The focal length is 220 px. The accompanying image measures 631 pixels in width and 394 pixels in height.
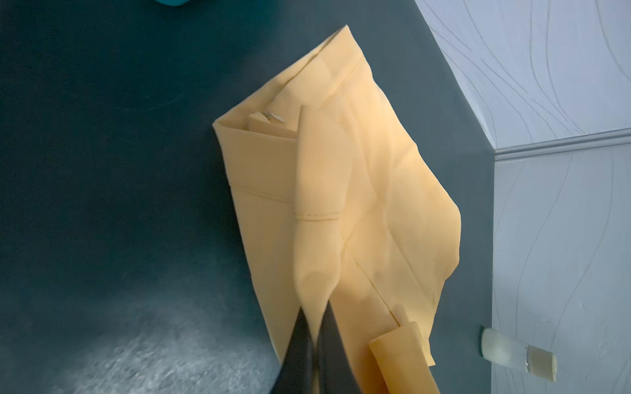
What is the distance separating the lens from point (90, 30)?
125 millimetres

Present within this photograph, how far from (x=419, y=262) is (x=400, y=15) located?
368 mm

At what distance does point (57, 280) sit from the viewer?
0.367ft

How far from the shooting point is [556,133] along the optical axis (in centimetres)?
58.2

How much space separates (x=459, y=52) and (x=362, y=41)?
0.31 m

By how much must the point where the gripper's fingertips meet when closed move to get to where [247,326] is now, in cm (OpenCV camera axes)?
(-4.8, 4.6, 7.5)

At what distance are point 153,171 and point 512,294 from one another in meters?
0.79

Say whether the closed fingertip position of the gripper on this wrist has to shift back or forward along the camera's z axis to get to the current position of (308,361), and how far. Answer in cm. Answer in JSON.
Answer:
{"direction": "back", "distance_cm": 3.0}

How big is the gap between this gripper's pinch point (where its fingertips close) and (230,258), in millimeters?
93

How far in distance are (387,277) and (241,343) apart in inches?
7.32

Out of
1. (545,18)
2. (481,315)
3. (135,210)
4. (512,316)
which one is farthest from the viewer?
(512,316)

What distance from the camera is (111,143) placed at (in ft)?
0.42

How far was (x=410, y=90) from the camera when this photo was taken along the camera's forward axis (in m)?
0.36

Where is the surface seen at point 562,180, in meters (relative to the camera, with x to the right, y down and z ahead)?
(0.660, -0.025, 0.581)

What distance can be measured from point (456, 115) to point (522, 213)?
0.36 m

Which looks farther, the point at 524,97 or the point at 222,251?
the point at 524,97

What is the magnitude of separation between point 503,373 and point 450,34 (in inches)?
28.34

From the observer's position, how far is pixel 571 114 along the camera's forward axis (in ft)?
1.70

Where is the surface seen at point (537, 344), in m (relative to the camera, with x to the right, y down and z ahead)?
(0.519, 0.331, 0.508)

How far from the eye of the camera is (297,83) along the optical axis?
0.688ft

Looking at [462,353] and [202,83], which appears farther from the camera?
[462,353]

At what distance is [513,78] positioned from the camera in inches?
18.89

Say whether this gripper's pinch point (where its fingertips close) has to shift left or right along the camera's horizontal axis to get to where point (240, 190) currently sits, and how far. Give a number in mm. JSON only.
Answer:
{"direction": "left", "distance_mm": 50}

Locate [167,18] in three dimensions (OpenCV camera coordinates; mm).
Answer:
(-98, -109, 150)

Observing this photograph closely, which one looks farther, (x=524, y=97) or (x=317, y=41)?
(x=524, y=97)

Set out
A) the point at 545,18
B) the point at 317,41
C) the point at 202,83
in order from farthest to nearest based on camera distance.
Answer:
the point at 545,18, the point at 317,41, the point at 202,83

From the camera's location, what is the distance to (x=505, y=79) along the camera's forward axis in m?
0.49
